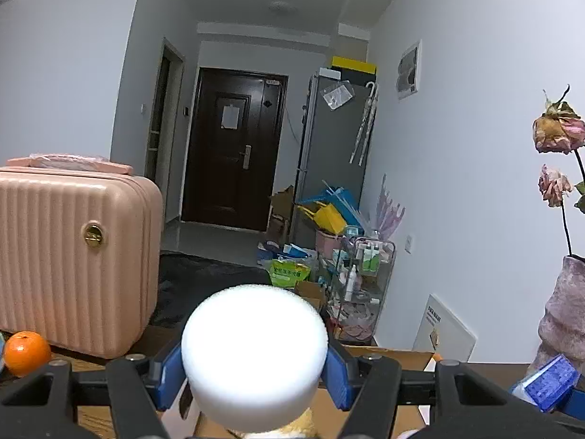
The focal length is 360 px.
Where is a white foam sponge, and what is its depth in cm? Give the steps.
Position in the image: (255, 355)
Endpoints: (182, 362), (325, 362)
Size in the image = 325 - 182 = 143 px
Actual size ≈ 5.1 cm
Distance = focal length · actual size / size in the image = 360 · 5.1 / 143 = 12.8 cm
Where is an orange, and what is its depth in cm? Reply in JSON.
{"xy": [26, 354], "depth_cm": 34.6}
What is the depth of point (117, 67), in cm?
226.6
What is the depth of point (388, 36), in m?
2.35
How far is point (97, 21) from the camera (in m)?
2.15
